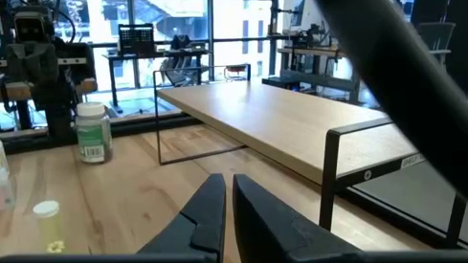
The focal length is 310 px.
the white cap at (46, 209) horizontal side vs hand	left
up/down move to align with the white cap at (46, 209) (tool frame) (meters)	down by 0.14
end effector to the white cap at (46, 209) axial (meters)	0.20
